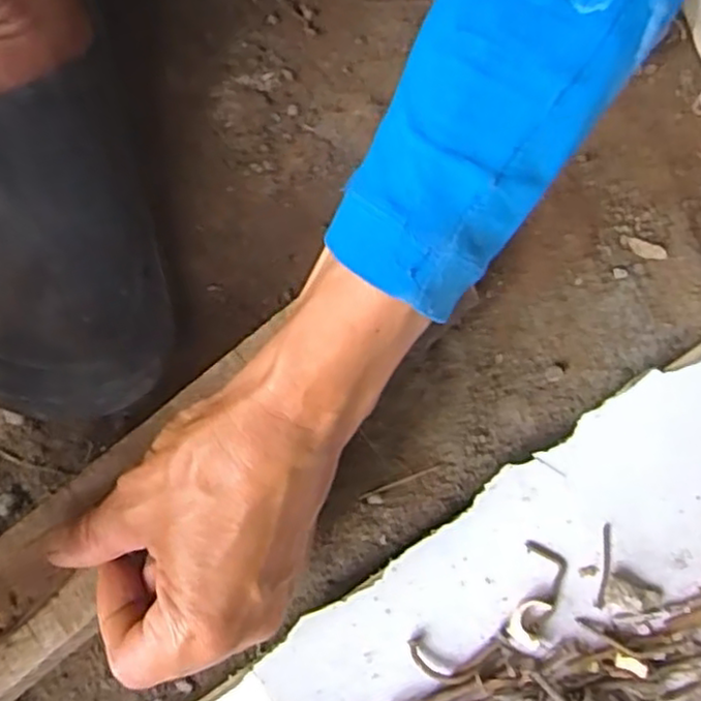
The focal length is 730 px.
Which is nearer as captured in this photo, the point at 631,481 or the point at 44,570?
the point at 44,570

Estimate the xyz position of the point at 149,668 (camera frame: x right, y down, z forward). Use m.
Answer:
(-0.073, 0.116, 0.264)

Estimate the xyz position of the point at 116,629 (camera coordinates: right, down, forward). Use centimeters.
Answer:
(-9.1, 10.8, 28.1)

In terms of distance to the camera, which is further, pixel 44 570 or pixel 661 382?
pixel 661 382

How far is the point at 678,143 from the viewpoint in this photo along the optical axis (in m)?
0.41

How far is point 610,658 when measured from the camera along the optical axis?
0.32m

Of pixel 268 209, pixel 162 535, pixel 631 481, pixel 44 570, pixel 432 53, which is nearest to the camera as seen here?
pixel 432 53

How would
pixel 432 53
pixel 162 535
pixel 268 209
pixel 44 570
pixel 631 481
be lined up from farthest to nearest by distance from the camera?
pixel 268 209 → pixel 631 481 → pixel 44 570 → pixel 162 535 → pixel 432 53

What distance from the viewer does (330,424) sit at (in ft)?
0.85

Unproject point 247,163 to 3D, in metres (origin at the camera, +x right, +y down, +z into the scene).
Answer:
(-0.057, -0.103, 0.399)

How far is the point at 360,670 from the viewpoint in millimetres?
322

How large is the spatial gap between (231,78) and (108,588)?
28.6 centimetres

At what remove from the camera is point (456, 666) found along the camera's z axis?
0.32m

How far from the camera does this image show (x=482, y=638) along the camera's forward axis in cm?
32.8

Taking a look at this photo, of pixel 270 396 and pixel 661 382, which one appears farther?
pixel 661 382

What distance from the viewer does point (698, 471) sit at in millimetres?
344

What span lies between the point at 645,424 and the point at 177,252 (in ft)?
0.82

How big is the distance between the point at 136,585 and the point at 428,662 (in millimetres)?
132

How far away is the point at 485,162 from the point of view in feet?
0.75

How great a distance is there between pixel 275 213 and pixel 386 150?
154 millimetres

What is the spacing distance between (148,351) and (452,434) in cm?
15.3

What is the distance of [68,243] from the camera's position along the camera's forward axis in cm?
33.5

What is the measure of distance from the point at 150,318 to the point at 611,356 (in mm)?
233
